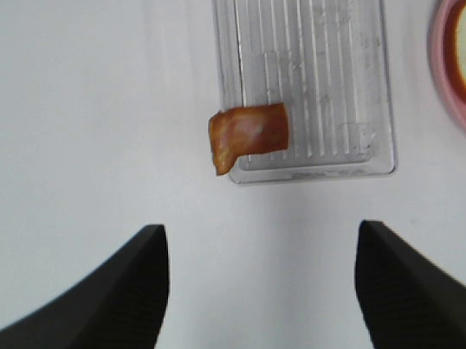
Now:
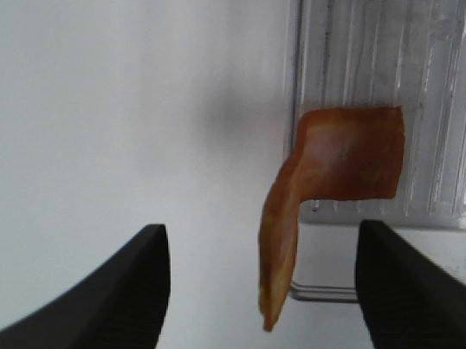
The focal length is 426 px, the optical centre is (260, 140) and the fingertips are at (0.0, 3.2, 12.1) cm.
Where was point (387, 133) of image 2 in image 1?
[278, 116]
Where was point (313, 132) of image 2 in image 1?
[240, 118]
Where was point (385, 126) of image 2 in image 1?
[277, 113]
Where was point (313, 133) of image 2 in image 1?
[240, 119]
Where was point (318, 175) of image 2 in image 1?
[247, 141]
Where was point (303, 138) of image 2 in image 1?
[231, 117]
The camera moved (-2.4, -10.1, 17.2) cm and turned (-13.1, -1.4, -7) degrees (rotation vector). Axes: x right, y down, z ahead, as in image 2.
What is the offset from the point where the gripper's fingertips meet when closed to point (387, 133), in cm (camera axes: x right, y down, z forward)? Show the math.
In image 1: (278, 116)
Lens distortion: small
With the camera's turn undone = (278, 116) rotated by (13.1, 1.4, 7) degrees = (298, 19)
Shift in y = 19 − 133 = -114 px
Pixels from centre = 19 − 140 = -121 px
Depth = (focal length × move down − pixels from centre × move ahead) ÷ shift = (426 × (-10.1) − (-121) × 17.2) ÷ (-114) = (-4302.6 − (-2081.2)) ÷ (-114) = -2221.4 ÷ (-114) = 19.5 cm
Right of the camera = (x − centre x) × depth ÷ focal length = (387 − 260) × 19.5 ÷ 426 = 5.8 cm
Down from the camera = (y − centre y) × depth ÷ focal length = (133 − 140) × 19.5 ÷ 426 = -0.3 cm
From the fingertips = (right, down, depth) − fingertips = (5.8, -0.3, 19.5) − (0.0, 3.2, 12.1) = (5.8, -3.5, 7.4) cm
Between the fingers? no
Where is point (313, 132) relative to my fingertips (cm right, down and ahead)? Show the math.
In image 1: (240, 118)
Lens distortion: small
With the camera's turn undone = (240, 118) rotated by (13.1, 1.4, 7) degrees = (259, 16)
Shift in y = 16 − 132 = -116 px
Pixels from centre = 16 − 140 = -124 px
Depth = (focal length × move down − pixels from centre × move ahead) ÷ shift = (426 × (-10.1) − (-124) × 17.2) ÷ (-116) = (-4302.6 − (-2132.8)) ÷ (-116) = -2169.8 ÷ (-116) = 18.7 cm
Right of the camera = (x − centre x) × depth ÷ focal length = (313 − 260) × 18.7 ÷ 426 = 2.3 cm
Down from the camera = (y − centre y) × depth ÷ focal length = (132 − 140) × 18.7 ÷ 426 = -0.4 cm
From the fingertips = (right, down, depth) − fingertips = (2.3, -0.4, 18.7) − (0.0, 3.2, 12.1) = (2.3, -3.6, 6.6) cm
Between the fingers? no
